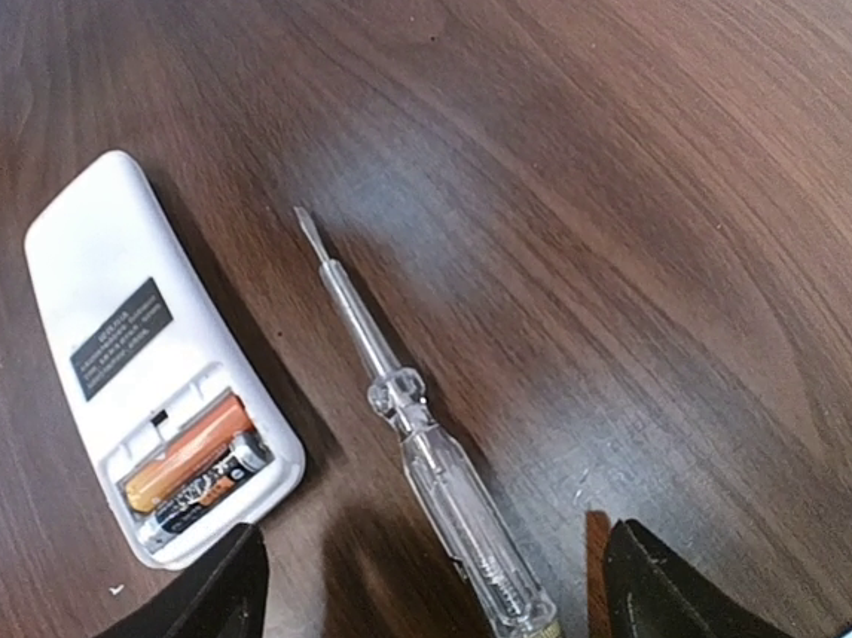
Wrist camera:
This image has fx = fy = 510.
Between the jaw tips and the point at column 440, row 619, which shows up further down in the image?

The point at column 440, row 619.

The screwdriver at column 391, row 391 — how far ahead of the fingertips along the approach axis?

3.3 centimeters.

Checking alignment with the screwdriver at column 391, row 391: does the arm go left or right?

Left.

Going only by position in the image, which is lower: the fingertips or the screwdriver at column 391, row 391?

The fingertips.

